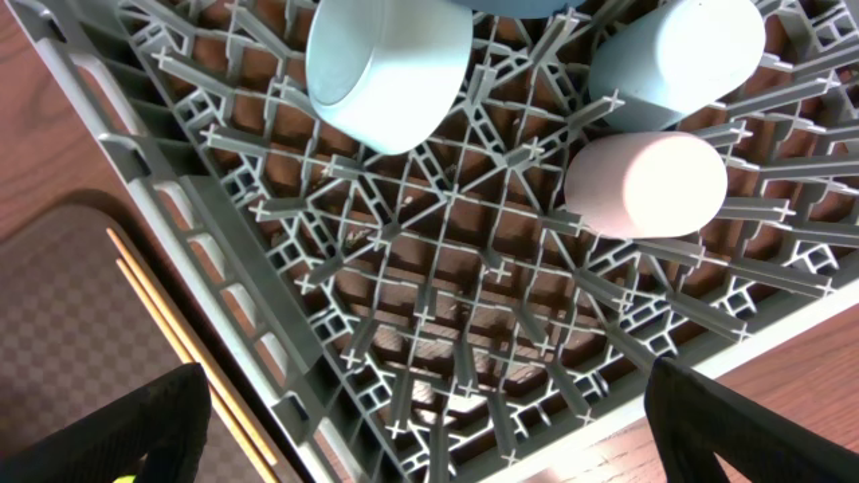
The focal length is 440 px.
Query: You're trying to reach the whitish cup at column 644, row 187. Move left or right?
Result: Right.
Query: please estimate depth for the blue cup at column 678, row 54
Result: About 233 mm.
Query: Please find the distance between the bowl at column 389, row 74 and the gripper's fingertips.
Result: About 183 mm.
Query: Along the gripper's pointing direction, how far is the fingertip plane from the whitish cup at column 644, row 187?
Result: About 159 mm.
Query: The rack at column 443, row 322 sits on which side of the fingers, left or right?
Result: Right.
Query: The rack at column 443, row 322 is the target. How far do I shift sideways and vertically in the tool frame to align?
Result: 13 mm to the right; 138 mm down.
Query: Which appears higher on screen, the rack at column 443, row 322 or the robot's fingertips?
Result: The rack at column 443, row 322.
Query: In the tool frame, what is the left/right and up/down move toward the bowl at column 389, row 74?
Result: 20 mm to the left; 55 mm up.
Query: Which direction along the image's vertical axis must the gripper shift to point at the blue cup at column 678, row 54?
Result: Up.
